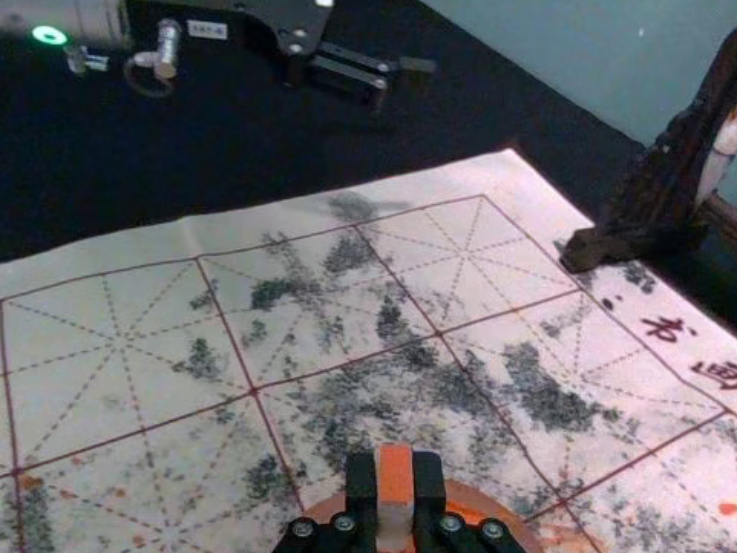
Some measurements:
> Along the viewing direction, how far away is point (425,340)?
~303 mm.
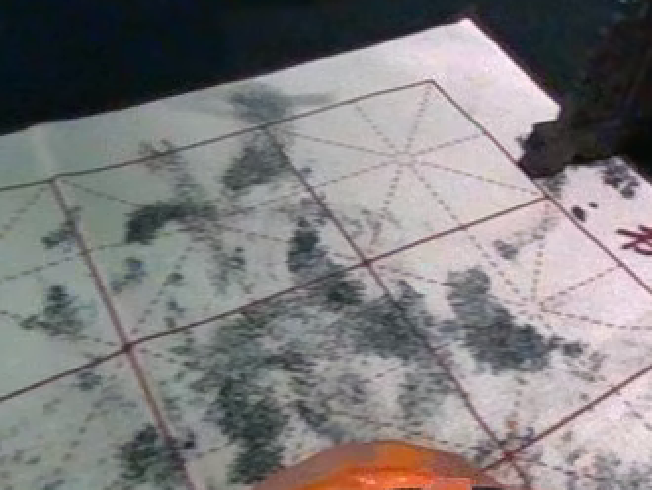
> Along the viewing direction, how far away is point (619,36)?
~319 mm.
